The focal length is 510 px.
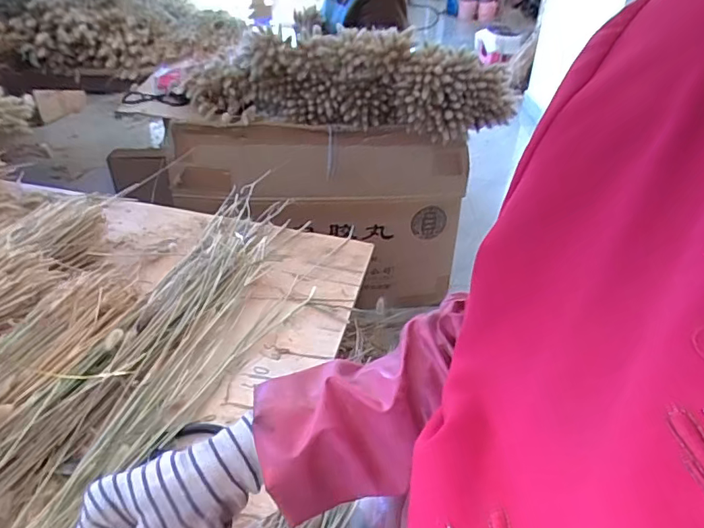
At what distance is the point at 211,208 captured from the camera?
1254 millimetres

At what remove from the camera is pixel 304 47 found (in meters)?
1.082

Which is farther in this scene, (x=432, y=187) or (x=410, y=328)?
(x=432, y=187)

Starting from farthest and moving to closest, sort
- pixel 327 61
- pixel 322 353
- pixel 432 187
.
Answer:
1. pixel 432 187
2. pixel 327 61
3. pixel 322 353

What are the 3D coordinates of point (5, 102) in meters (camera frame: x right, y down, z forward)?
(-0.682, -0.320, 1.005)

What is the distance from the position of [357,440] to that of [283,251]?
45.9 centimetres

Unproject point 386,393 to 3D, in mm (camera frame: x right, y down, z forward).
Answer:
(23, 87, 341)

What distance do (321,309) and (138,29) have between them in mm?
1279

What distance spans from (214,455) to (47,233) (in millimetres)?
419

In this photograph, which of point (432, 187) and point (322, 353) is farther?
point (432, 187)

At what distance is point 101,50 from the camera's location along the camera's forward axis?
1.406 meters

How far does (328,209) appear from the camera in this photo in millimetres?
1252

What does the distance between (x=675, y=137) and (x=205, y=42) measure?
5.620ft

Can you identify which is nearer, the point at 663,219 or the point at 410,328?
the point at 663,219

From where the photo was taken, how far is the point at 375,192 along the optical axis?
1.245 metres

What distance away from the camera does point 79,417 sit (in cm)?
45.8

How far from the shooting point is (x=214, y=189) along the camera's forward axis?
1216mm

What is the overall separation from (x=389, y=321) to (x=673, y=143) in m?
1.204

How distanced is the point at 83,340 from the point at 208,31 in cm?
146.7

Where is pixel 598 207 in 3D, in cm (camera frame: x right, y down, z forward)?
(10.5, -2.4, 21.7)

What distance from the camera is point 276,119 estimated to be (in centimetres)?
114.7

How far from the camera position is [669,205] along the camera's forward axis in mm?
197

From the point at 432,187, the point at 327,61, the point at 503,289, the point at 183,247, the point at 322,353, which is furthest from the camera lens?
the point at 432,187
